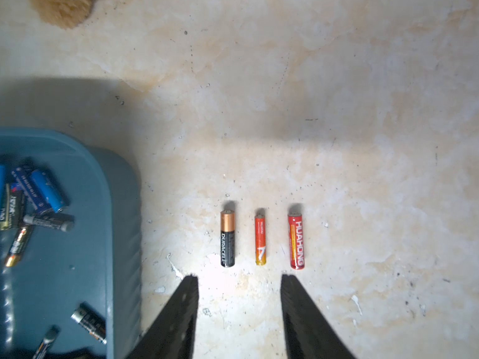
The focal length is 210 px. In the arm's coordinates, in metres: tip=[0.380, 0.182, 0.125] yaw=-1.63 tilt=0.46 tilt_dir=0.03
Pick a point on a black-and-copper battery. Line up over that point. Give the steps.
Black-and-copper battery: at (227, 214)
Spot straight below the gripper: (239, 224)
Gap right in the picture ≈ -0.011 m
Gap up in the picture ≈ 0.011 m
Picture right, in the arm's axes = (cos(yaw), sin(yaw)) = (cos(-1.63), sin(-1.63)) = (-0.059, -0.998)
Picture up, in the arm's axes = (-sin(yaw), cos(yaw)) = (0.998, -0.059)
Move = gap right × picture right + gap up × picture up = -0.011 × (-0.059, -0.998) + 0.011 × (0.998, -0.059) = (0.012, 0.010) m
New position = tip + move = (0.380, 0.182) + (0.012, 0.010) = (0.392, 0.192) m
Length of the move = √(0.012² + 0.010²) = 0.016 m
Lined up to begin with (within 0.02 m)? 0.016 < 0.02, so yes
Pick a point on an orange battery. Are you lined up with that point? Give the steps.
Orange battery: at (260, 220)
Spot straight below the gripper: (239, 224)
Gap right in the picture ≈ 0.020 m
Gap up in the picture ≈ 0.006 m
Picture right, in the arm's axes = (cos(yaw), sin(yaw)) = (cos(-1.63), sin(-1.63)) = (-0.059, -0.998)
Picture up, in the arm's axes = (-sin(yaw), cos(yaw)) = (0.998, -0.059)
Move = gap right × picture right + gap up × picture up = 0.020 × (-0.059, -0.998) + 0.006 × (0.998, -0.059) = (0.005, -0.020) m
New position = tip + move = (0.380, 0.182) + (0.005, -0.020) = (0.385, 0.162) m
Length of the move = √(0.005² + (-0.020)²) = 0.021 m
Lined up (within 0.02 m)? 0.021 ≥ 0.02, so no
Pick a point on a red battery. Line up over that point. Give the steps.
Red battery: at (295, 218)
Spot straight below the gripper: (239, 224)
Gap right in the picture ≈ 0.052 m
Gap up in the picture ≈ 0.009 m
Picture right, in the arm's axes = (cos(yaw), sin(yaw)) = (cos(-1.63), sin(-1.63)) = (-0.059, -0.998)
Picture up, in the arm's axes = (-sin(yaw), cos(yaw)) = (0.998, -0.059)
Move = gap right × picture right + gap up × picture up = 0.052 × (-0.059, -0.998) + 0.009 × (0.998, -0.059) = (0.006, -0.052) m
New position = tip + move = (0.380, 0.182) + (0.006, -0.052) = (0.386, 0.130) m
Length of the move = √(0.006² + (-0.052)²) = 0.052 m
Lined up to begin with (within 0.02 m)? 0.052 ≥ 0.02, so no
